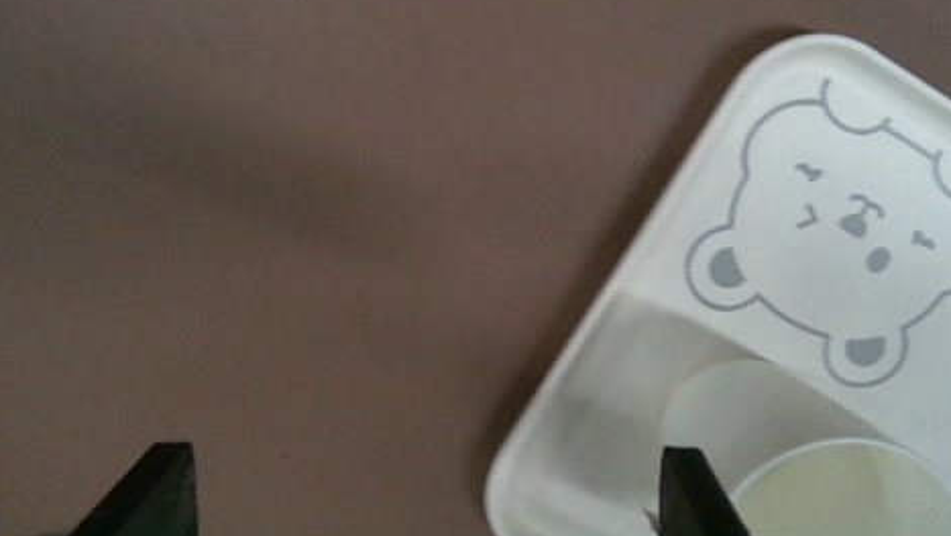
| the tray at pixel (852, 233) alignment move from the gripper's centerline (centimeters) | 14.6 right, 3.6 up |
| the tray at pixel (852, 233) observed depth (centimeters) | 28.5 |
